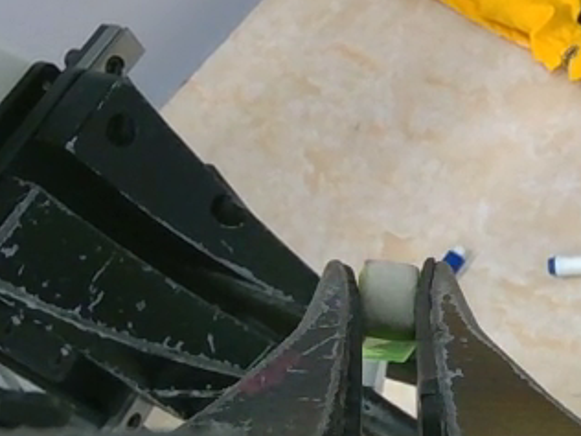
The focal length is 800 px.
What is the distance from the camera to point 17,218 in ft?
0.575

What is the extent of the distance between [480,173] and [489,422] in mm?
605

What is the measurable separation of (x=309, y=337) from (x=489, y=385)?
0.027 meters

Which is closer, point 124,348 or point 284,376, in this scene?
point 284,376

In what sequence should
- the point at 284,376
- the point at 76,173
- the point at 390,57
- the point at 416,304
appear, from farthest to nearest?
the point at 390,57
the point at 76,173
the point at 416,304
the point at 284,376

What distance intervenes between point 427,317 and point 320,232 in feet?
1.946

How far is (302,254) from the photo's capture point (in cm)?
70.5

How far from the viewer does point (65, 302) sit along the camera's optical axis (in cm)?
18.2

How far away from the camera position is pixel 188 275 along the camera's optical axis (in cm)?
20.1

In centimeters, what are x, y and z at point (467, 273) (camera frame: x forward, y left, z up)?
(62.6, -14.3, -4.4)

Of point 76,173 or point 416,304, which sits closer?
point 416,304

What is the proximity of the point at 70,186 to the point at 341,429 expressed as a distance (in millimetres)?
129

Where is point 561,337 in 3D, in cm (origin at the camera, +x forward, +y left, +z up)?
(57.3, -20.2, -8.9)

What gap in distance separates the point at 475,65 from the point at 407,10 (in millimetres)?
107

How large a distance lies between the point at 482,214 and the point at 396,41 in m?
0.215

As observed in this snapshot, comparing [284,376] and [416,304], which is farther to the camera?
[416,304]

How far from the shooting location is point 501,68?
697 millimetres

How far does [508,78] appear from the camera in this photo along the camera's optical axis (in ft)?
2.265

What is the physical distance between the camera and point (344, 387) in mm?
92

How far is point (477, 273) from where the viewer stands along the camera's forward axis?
2.040 ft

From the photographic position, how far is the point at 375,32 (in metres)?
0.780

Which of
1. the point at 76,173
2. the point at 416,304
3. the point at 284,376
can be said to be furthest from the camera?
the point at 76,173

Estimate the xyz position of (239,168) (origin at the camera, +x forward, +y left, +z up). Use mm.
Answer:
(777, 45, 48)
